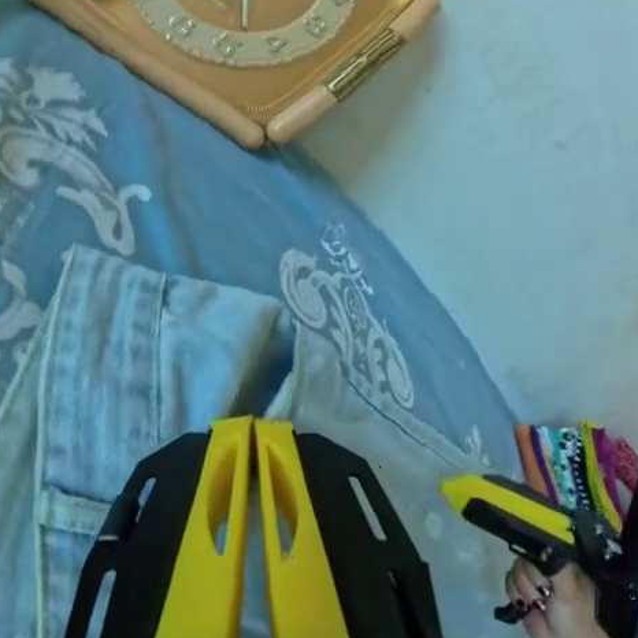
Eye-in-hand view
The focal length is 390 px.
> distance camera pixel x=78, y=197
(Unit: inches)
About 8 inches.
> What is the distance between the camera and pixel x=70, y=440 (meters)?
About 0.13 meters.
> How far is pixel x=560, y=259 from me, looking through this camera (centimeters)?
About 73 centimeters.
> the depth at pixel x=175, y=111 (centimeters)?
About 36 centimeters.
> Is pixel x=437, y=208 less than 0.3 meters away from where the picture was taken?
No.
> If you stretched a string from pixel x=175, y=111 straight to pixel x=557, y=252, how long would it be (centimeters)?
About 71 centimeters.
